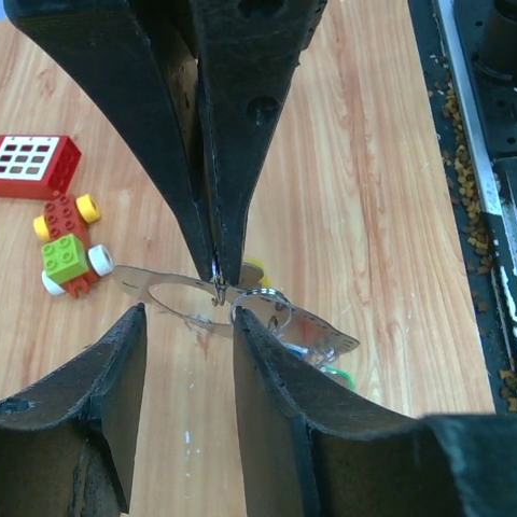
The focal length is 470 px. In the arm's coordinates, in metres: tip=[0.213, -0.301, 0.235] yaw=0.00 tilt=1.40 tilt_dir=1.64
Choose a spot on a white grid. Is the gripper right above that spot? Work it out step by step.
White grid: at (23, 158)
Going straight down, the gripper lands at: (290, 428)
Offset right in the picture ≈ -0.251 m
Offset up in the picture ≈ 0.274 m
Picture right, in the arm's axes = (cos(yaw), sin(yaw)) = (cos(0.00), sin(0.00)) = (1.000, 0.000)
Picture up, in the arm's axes = (-sin(yaw), cos(yaw)) = (0.000, 1.000)
Move = offset right * picture right + offset up * picture up = -0.251 * (1.000, 0.000) + 0.274 * (0.000, 1.000) = (-0.251, 0.274) m
Goal = tip + move = (0.213, -0.301) + (-0.251, 0.274) = (-0.038, -0.027) m
Distance to move = sqrt((-0.251)^2 + 0.274^2) = 0.372 m
Lined up (within 0.02 m)? 0.372 >= 0.02, so no
